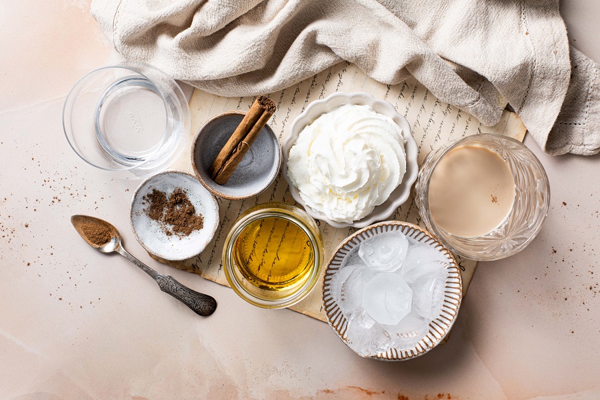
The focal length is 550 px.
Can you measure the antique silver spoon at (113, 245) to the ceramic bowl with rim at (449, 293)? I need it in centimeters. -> 25.7 cm.
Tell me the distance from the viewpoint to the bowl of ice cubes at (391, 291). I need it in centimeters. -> 39.2 cm.
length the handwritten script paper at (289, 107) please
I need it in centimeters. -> 29.1 cm.
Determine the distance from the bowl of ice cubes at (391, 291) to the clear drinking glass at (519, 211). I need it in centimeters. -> 10.8 cm.
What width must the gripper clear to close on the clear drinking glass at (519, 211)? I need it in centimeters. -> 9.2 cm.
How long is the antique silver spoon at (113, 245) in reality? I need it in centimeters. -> 13.2 cm.
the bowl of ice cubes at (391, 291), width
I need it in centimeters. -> 9.9 cm.
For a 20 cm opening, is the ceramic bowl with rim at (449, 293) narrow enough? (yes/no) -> Yes.
